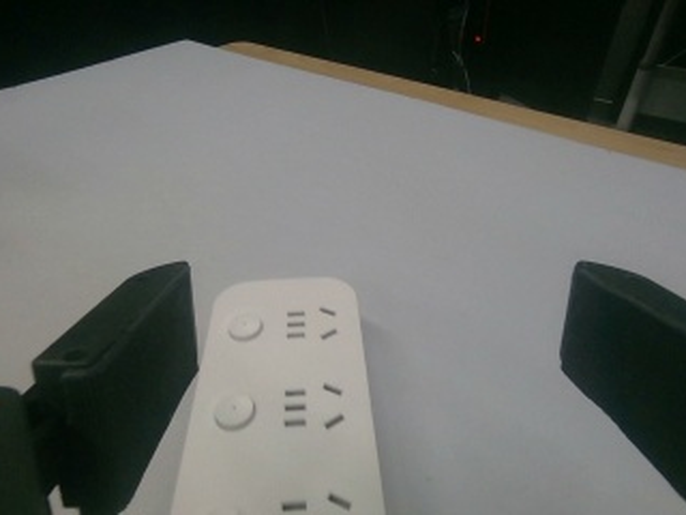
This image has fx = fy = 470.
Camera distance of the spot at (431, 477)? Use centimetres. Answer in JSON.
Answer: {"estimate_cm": 18.3}
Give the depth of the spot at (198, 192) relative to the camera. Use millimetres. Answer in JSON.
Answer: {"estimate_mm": 349}
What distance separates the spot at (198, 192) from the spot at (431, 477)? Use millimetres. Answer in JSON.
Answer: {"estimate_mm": 259}
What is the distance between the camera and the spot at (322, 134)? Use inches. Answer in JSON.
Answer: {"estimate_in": 17.1}
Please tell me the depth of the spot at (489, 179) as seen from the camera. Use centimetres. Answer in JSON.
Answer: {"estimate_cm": 37.0}
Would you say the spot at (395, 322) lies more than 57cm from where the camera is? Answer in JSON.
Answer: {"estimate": false}
